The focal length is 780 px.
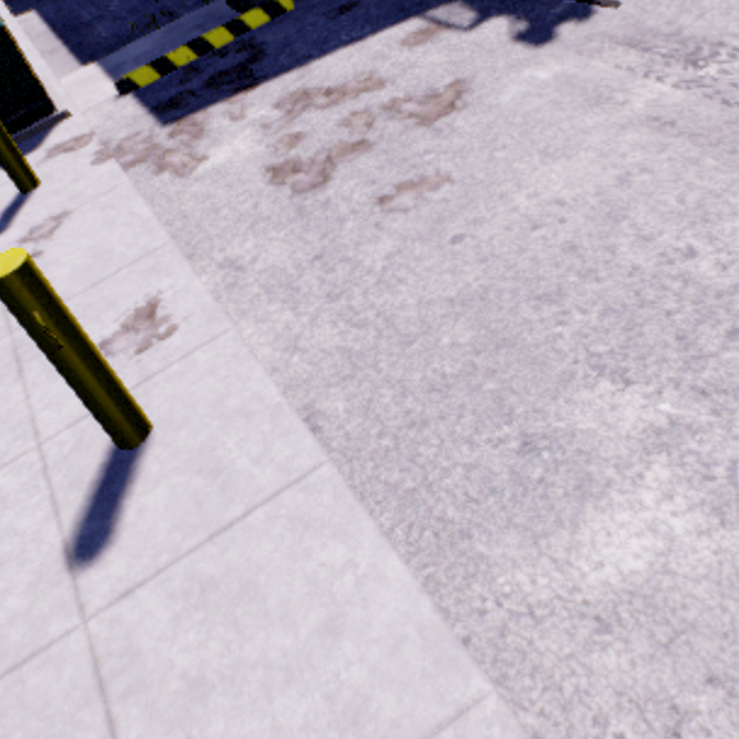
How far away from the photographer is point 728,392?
135 inches

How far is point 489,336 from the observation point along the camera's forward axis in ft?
13.3

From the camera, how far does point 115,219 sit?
19.2ft

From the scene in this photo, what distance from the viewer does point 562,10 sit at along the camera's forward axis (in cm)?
637

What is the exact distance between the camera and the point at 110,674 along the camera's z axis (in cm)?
321

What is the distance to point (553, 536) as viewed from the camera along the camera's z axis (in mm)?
3217

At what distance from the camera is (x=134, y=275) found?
5.20 meters

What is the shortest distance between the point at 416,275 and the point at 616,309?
46.3 inches

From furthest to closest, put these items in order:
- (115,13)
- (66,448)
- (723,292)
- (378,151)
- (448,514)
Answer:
(115,13) > (378,151) > (66,448) > (723,292) > (448,514)

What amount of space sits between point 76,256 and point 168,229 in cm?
70

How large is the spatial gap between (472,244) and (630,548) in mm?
2116

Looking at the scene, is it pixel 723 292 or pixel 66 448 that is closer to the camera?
pixel 723 292

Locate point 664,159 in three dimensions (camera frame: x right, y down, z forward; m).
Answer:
(1.77, -1.28, 4.62)

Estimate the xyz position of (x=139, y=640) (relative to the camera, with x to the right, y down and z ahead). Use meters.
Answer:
(-0.94, 1.08, 3.28)

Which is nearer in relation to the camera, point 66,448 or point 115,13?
point 66,448

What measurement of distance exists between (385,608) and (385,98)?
4467mm

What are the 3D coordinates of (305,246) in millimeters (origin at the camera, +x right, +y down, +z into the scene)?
(-436, -838, 5104)

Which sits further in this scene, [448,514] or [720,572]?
[448,514]

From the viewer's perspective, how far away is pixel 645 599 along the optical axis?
2949 mm

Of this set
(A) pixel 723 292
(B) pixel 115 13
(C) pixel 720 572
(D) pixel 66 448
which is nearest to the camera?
(C) pixel 720 572

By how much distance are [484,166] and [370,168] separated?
34.4 inches

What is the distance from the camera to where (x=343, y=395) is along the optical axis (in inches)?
161

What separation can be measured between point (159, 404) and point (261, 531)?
1.14 m
